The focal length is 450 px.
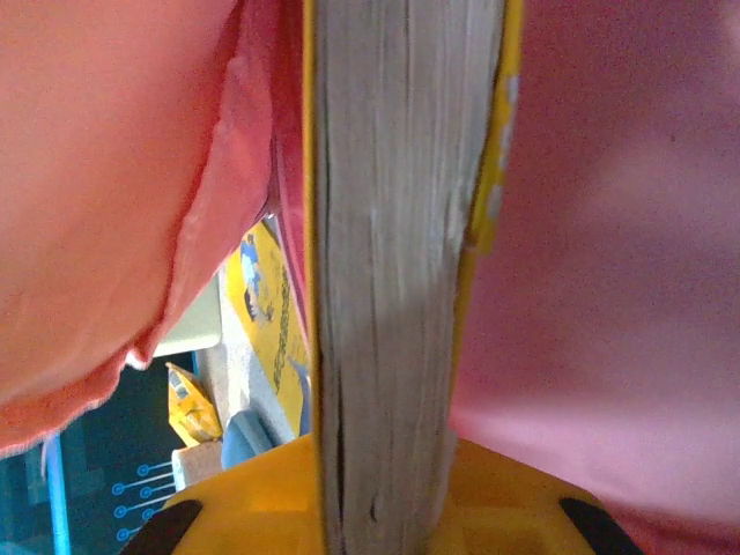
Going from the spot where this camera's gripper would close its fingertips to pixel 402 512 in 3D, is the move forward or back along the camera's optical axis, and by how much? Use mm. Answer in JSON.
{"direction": "back", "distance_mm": 37}

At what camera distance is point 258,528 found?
0.190 ft

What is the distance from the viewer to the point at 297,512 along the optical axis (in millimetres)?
61

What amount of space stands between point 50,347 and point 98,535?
0.767m

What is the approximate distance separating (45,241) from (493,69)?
133 millimetres

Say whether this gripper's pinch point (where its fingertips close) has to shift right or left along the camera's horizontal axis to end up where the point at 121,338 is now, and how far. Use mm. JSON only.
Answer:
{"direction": "left", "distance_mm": 89}

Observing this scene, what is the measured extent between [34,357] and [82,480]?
0.736 meters

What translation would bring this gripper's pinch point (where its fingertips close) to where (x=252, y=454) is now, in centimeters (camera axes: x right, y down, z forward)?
(-12.0, 13.7, 35.5)

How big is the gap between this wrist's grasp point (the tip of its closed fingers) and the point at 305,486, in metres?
0.027

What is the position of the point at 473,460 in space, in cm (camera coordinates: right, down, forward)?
(1.7, 2.9, 7.4)

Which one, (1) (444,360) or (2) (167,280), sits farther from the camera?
(2) (167,280)

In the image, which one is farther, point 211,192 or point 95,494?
point 95,494

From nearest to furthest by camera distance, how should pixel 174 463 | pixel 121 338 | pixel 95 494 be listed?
pixel 121 338 < pixel 174 463 < pixel 95 494

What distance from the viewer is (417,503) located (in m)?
0.059

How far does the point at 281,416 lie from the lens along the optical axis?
44.6 cm

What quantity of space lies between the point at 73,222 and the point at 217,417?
569 mm

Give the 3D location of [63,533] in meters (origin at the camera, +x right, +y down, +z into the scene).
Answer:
(-0.470, 0.383, 0.682)

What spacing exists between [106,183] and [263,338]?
12.06 inches

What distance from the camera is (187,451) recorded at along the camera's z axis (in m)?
0.605

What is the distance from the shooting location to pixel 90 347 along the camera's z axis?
144 millimetres

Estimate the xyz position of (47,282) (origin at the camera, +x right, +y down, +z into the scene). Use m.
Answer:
(-0.094, 0.000, 0.131)

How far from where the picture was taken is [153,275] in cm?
17.2

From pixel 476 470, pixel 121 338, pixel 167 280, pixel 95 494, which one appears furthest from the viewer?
pixel 95 494

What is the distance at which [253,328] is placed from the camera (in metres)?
0.456

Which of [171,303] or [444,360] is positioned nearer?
[444,360]

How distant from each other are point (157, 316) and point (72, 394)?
4.2 centimetres

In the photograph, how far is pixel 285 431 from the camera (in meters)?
0.440
